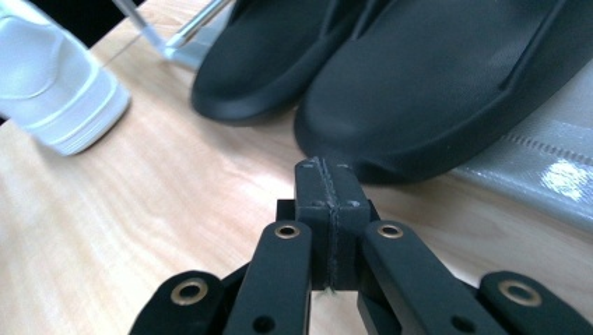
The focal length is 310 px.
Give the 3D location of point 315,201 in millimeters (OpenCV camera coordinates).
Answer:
(5, 9, 80)

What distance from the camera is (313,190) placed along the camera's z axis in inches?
3.38

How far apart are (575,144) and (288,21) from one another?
0.160 meters

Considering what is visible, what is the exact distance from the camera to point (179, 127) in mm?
234

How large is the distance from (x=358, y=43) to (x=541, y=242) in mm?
120

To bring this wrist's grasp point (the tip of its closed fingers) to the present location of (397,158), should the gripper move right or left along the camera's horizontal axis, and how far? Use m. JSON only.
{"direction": "right", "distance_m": 0.031}

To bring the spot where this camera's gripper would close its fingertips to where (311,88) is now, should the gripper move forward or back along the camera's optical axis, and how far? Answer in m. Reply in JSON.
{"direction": "forward", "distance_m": 0.041}

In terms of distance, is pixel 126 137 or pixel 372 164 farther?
pixel 126 137

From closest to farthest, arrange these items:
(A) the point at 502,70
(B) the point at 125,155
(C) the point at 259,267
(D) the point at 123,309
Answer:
(C) the point at 259,267 < (A) the point at 502,70 < (D) the point at 123,309 < (B) the point at 125,155

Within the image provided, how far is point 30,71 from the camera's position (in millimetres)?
213

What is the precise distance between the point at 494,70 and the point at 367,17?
7.4 centimetres

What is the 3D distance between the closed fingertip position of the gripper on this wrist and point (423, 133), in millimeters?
46

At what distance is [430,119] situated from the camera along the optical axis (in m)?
0.120

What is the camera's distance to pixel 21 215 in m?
0.246

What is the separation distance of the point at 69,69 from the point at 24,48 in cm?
2.7

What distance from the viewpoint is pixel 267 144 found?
193 mm

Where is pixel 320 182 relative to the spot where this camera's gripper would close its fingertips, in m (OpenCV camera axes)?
(-0.001, -0.002, -0.022)

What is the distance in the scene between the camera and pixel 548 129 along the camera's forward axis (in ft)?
0.443

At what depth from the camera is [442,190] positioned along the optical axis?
14.0 centimetres

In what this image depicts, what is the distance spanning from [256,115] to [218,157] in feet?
0.171

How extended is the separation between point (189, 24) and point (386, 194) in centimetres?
26.3

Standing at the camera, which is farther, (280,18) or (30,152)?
(30,152)

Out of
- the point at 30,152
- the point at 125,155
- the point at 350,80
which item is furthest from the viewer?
the point at 30,152

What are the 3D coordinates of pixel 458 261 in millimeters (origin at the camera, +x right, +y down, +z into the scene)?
(66, 39, 123)

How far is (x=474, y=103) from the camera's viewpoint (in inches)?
4.61

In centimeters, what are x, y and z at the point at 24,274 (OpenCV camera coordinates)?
(-18.8, 7.4, 20.9)
